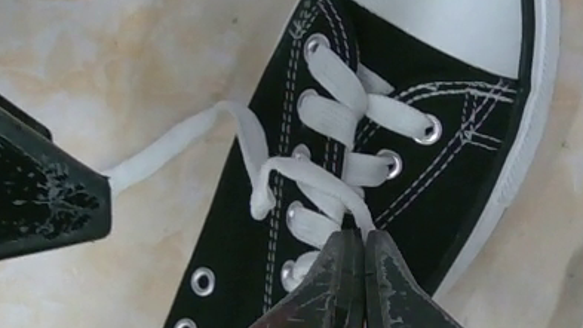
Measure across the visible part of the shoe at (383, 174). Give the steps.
Actual span ≈ 9.0 cm
Edge pixels: (269, 64), (471, 260)
Span in the image = sqrt((471 - 269)^2 + (260 - 64)^2) = 281 px
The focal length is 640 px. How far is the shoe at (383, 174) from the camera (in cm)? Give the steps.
Depth = focal length * actual span / span in the image = 640 * 9.0 / 281 = 20.5 cm
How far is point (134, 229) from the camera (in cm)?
24.7
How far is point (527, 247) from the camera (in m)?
0.218
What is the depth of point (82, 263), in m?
0.251
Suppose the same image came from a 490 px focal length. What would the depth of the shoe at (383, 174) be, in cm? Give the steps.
Depth = focal length * actual span / span in the image = 490 * 9.0 / 281 = 15.7 cm
